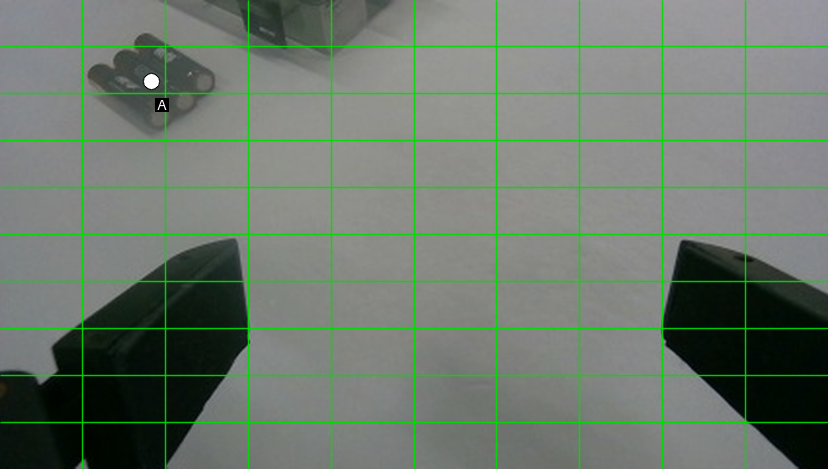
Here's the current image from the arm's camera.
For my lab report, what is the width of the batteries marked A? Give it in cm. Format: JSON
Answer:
{"value_cm": 4.9}
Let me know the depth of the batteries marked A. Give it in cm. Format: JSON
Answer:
{"value_cm": 20.7}
